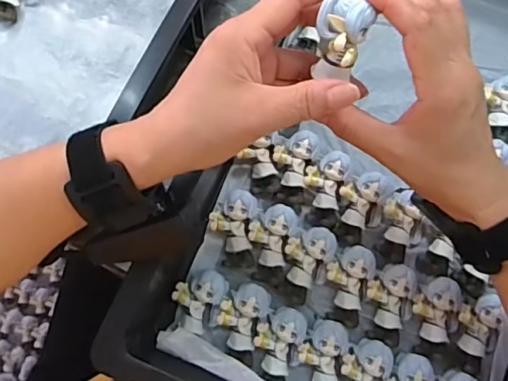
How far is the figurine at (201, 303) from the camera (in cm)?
42.1
